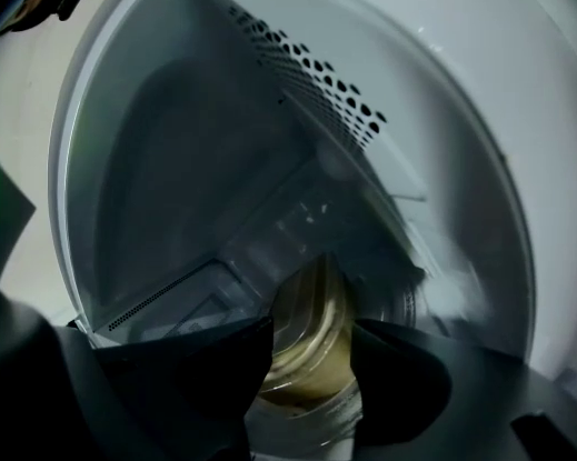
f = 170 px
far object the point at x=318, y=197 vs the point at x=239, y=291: The point at x=239, y=291
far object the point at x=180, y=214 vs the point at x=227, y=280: The point at x=227, y=280
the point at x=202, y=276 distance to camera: 11.9 inches
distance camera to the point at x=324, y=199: 10.5 inches
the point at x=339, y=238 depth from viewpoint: 10.5 inches
